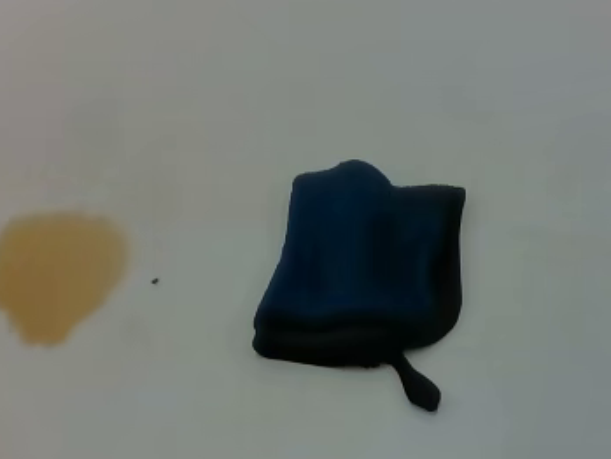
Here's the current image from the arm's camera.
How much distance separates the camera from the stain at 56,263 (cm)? 60.8 cm
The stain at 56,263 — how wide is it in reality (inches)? 3.1 in
